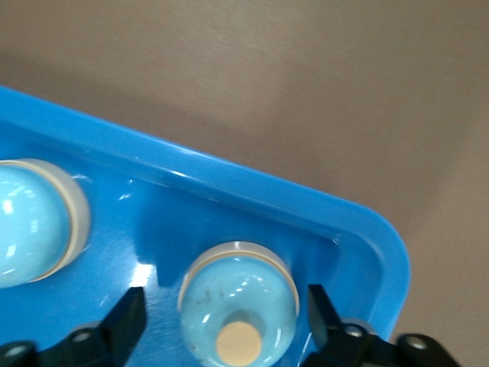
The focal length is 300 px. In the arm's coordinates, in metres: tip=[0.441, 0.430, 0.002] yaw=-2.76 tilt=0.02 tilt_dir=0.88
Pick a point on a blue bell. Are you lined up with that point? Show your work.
Blue bell: pixel (238, 302)
Spot straight below the gripper: (226, 292)
Error right in the picture ≈ 0.008 m
Error up in the picture ≈ 0.013 m (measured in the arm's xy plane; from this camera angle, the point appears below the landing spot)
Picture right, in the arm's axes = (cos(yaw), sin(yaw)) = (cos(-2.76), sin(-2.76)) = (-0.928, -0.372)
Picture up, in the arm's axes = (-sin(yaw), cos(yaw)) = (0.372, -0.928)
Move = error right × picture right + error up × picture up = 0.008 × (-0.928, -0.372) + 0.013 × (0.372, -0.928) = (-0.003, -0.015) m
New position = tip + move = (0.441, 0.430) + (-0.003, -0.015) = (0.438, 0.415) m
Length of the move = √((-0.003)² + (-0.015)²) = 0.015 m
Lined up (within 0.02 m)? 0.015 < 0.02, so yes
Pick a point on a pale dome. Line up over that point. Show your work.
Pale dome: pixel (34, 222)
Spot straight below the gripper: (226, 292)
Error right in the picture ≈ -0.081 m
Error up in the picture ≈ 0.049 m
Picture right, in the arm's axes = (cos(yaw), sin(yaw)) = (cos(-2.76), sin(-2.76)) = (-0.928, -0.372)
Picture up, in the arm's axes = (-sin(yaw), cos(yaw)) = (0.372, -0.928)
Move = error right × picture right + error up × picture up = -0.081 × (-0.928, -0.372) + 0.049 × (0.372, -0.928) = (0.093, -0.015) m
New position = tip + move = (0.441, 0.430) + (0.093, -0.015) = (0.534, 0.415) m
Length of the move = √(0.093² + (-0.015)²) = 0.094 m
Already lined up (within 0.02 m)? 0.094 ≥ 0.02, so no
